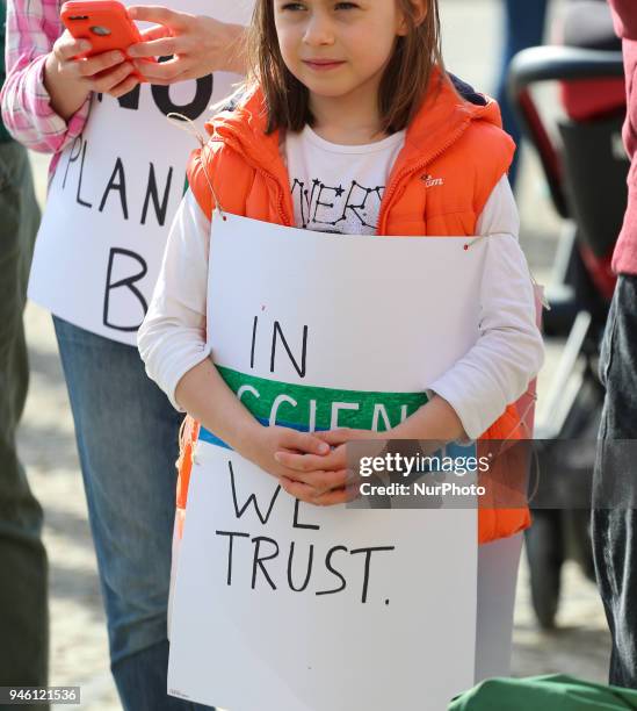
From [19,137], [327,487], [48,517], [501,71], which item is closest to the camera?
[327,487]

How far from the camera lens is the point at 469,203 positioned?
4320 millimetres

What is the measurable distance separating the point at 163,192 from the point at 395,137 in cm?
67

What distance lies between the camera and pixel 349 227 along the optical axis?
440cm

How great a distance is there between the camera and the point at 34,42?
5164mm

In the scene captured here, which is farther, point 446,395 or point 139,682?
point 139,682

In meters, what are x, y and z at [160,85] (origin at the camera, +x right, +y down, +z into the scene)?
(-0.25, -0.43, 4.97)

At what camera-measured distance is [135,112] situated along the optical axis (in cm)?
500

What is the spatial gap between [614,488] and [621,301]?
26 cm

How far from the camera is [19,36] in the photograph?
5.17m

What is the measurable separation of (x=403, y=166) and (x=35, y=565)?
1.90 m

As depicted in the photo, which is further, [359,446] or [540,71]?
[540,71]

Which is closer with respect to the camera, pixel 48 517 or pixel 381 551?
pixel 381 551

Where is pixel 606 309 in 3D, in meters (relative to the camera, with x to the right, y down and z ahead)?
(0.69, -0.11, 7.58)

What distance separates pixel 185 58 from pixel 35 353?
682 cm

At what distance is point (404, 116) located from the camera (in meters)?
4.44

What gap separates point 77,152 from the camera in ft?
16.7

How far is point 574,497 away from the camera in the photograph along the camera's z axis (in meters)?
7.48

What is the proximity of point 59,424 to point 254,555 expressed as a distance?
585 cm

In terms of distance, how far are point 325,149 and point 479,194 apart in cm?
25

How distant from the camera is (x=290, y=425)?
171 inches

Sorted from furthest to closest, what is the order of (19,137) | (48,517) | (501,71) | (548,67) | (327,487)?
(501,71) > (48,517) > (548,67) > (19,137) > (327,487)

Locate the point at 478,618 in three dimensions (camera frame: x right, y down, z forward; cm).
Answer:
(24, 39, 464)
